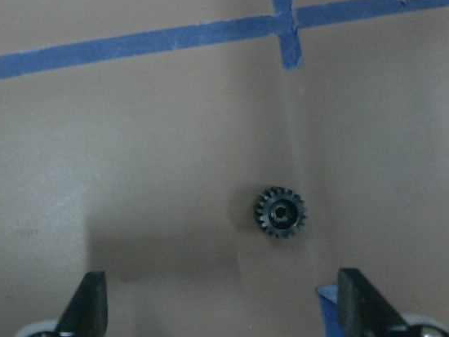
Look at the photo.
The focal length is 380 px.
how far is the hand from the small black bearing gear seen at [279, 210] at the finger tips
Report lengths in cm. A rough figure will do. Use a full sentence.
From the fingertips, the distance to the small black bearing gear seen at [279, 210] comes to 4 cm.
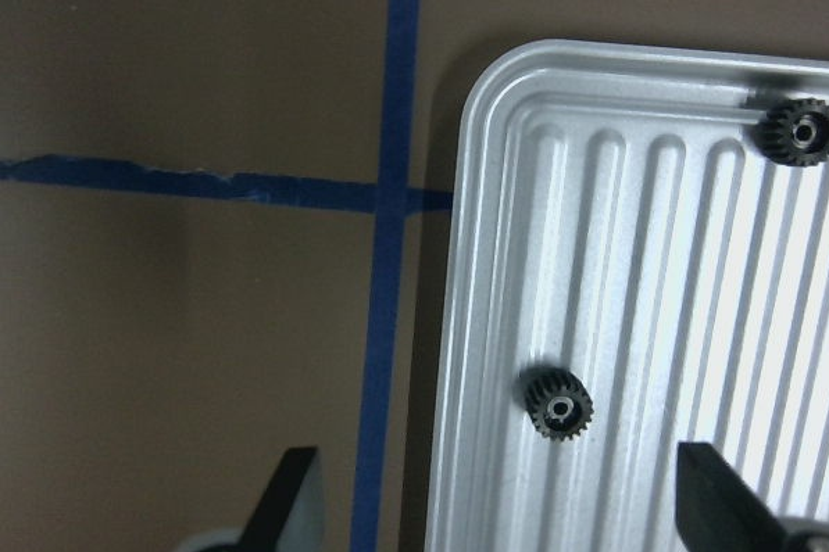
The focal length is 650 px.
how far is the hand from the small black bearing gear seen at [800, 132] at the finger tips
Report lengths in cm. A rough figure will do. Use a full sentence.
From the fingertips, the distance to the small black bearing gear seen at [800, 132] comes to 14 cm.
